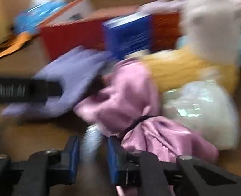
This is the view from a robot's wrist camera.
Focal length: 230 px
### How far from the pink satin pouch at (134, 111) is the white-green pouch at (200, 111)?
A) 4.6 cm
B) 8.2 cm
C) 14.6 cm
A)

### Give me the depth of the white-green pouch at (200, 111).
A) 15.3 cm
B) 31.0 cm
A)

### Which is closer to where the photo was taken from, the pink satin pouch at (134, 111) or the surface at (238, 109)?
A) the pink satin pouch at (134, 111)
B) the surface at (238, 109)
A)

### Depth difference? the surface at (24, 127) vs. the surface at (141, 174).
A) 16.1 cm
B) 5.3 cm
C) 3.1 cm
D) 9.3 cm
A)

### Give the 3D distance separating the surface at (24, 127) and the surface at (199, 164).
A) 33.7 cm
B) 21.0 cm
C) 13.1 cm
B)

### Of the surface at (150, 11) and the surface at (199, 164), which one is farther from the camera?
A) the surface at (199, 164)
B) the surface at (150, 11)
B)

